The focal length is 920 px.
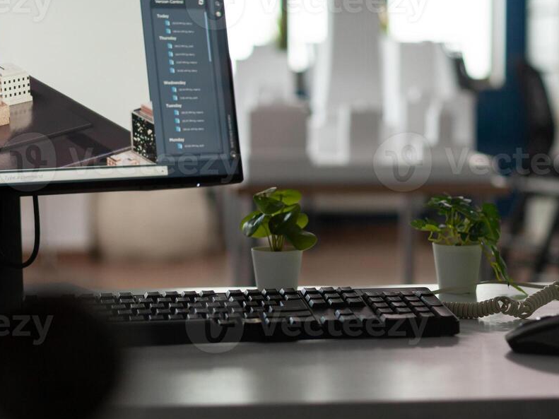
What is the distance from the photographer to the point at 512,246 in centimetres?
519

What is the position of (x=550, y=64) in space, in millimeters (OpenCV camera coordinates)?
(1846, -989, 6305)

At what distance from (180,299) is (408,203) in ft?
6.03

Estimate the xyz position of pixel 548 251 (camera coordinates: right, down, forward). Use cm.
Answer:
(141, 22, 486)

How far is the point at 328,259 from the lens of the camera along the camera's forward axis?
18.8 feet

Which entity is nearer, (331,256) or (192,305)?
(192,305)

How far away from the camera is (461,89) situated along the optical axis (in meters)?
6.15

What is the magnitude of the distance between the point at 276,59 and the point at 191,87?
314 cm

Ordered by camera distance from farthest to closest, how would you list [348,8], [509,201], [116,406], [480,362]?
1. [509,201]
2. [348,8]
3. [480,362]
4. [116,406]

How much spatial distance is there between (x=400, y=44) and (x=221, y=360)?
3.71 m

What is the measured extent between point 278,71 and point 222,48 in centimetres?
306

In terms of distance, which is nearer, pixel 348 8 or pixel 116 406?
pixel 116 406

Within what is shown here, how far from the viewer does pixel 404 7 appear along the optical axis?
672 cm

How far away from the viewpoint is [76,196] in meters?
5.51

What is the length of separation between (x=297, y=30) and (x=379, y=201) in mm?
1404

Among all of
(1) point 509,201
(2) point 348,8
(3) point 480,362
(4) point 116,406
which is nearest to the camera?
(4) point 116,406

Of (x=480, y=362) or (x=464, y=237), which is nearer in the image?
(x=480, y=362)

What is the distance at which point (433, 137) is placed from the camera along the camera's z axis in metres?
3.39

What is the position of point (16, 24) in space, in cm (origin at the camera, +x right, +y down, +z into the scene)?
(-32, -23, 111)

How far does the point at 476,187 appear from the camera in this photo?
8.65 ft

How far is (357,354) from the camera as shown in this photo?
908mm

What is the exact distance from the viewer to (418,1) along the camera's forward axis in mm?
6624

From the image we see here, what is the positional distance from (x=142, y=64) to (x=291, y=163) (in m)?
1.56
